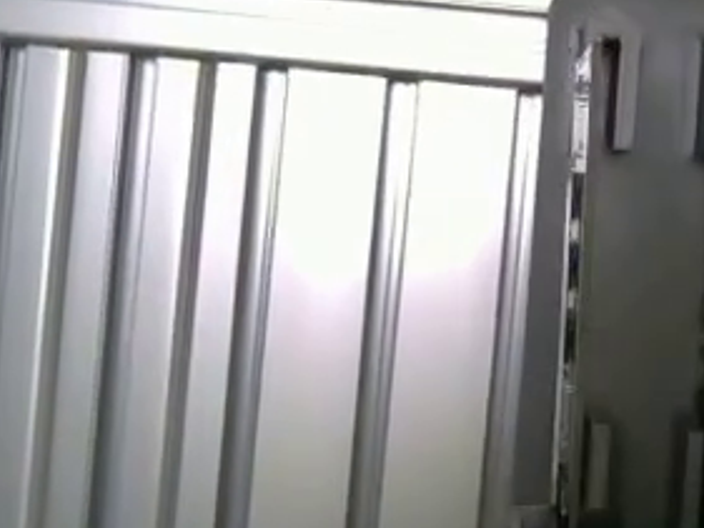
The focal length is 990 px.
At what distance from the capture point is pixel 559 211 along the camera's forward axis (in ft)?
0.900

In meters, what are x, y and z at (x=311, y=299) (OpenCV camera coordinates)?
(-0.011, 0.010, 0.305)

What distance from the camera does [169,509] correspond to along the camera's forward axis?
1.037ft

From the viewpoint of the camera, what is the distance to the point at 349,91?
29.9 cm

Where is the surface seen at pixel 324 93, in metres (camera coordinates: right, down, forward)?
(-0.008, -0.052, 0.300)

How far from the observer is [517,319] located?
296mm

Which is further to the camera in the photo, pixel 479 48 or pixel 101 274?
pixel 101 274

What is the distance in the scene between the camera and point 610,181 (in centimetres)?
27.4

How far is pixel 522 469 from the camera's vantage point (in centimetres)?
28.4

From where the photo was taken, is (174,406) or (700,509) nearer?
(700,509)

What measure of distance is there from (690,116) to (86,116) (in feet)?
0.592

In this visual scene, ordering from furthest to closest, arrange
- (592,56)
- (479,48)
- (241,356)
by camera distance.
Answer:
(241,356)
(479,48)
(592,56)

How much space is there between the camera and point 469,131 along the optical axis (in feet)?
0.963

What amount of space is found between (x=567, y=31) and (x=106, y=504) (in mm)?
198

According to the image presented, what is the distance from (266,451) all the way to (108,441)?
48 mm

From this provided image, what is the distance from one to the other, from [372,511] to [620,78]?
15.0 cm

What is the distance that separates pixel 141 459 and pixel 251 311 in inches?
2.20

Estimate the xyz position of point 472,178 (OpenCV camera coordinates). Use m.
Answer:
(0.036, -0.026, 0.295)

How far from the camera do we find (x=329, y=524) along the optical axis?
12.19 inches

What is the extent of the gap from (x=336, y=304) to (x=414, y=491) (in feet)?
0.201

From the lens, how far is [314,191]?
303 mm

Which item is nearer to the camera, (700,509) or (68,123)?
(700,509)

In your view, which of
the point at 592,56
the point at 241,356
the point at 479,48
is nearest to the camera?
the point at 592,56
